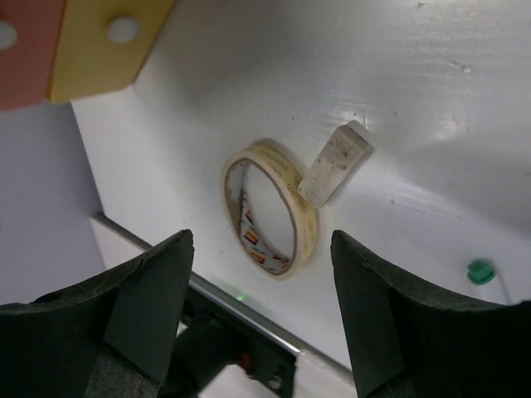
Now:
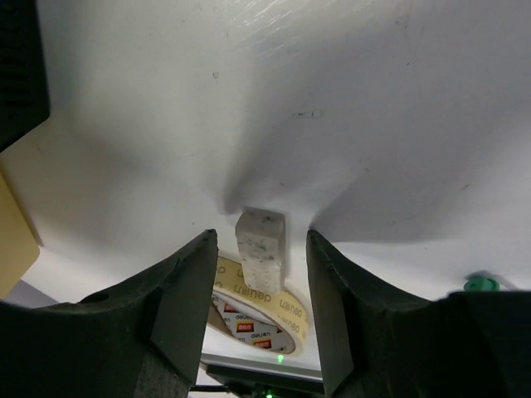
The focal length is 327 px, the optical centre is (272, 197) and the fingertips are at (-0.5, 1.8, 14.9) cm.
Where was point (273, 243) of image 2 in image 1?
[357, 154]
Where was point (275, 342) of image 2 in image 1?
[267, 263]
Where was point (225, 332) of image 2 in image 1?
[235, 230]
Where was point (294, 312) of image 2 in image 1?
[311, 236]
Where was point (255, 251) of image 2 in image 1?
[336, 156]
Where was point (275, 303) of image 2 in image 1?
[306, 217]
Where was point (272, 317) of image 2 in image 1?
[298, 225]
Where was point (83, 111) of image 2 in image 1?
out of view
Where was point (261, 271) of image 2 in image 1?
[324, 178]
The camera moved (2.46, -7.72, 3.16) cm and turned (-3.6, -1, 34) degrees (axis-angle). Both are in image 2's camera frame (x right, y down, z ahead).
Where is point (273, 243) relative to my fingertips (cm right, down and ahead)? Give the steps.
Match in image 1: (357, 154)
Lens distortion: small
Without the rotation = (357, 154) rotated by (3.6, 1, -34) degrees = (319, 91)
Disparity in y = 91 - 243 = -152 px
Pixels from centre = 91 - 197 = -106 px
Depth = (focal length * move down - pixels from centre * move ahead) / disparity = (327 * (-7.72) - (-106) * 3.16) / (-152) = (-2524.44 - (-334.96)) / (-152) = -2189.48 / (-152) = 14.4 cm
Right of the camera = (x - centre x) * depth / focal length = (273 - 272) * 14.4 / 327 = 0.0 cm
Down from the camera = (y - centre y) * depth / focal length = (243 - 197) * 14.4 / 327 = 2.0 cm
From the fingertips = (right, down, depth) - fingertips = (0.0, 2.0, 14.4) - (-0.5, 1.8, 14.9) = (0.5, 0.2, -0.5) cm
Between the fingers? yes
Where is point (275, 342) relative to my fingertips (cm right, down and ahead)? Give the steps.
Match in image 1: (267, 263)
Lens distortion: small
Without the rotation = (267, 263) rotated by (3.6, 1, -34) degrees = (304, 233)
Disparity in y = 233 - 342 = -109 px
Pixels from centre = 233 - 197 = 36 px
Depth = (focal length * move down - pixels from centre * move ahead) / disparity = (327 * (-7.72) - 36 * 3.16) / (-109) = (-2524.44 - 113.76) / (-109) = -2638.2 / (-109) = 24.2 cm
Right of the camera = (x - centre x) * depth / focal length = (275 - 272) * 24.2 / 327 = 0.2 cm
Down from the camera = (y - centre y) * depth / focal length = (342 - 197) * 24.2 / 327 = 10.7 cm
From the fingertips = (right, down, depth) - fingertips = (0.2, 10.7, 24.2) - (-0.5, 1.8, 14.9) = (0.7, 8.9, 9.3) cm
Between the fingers? no
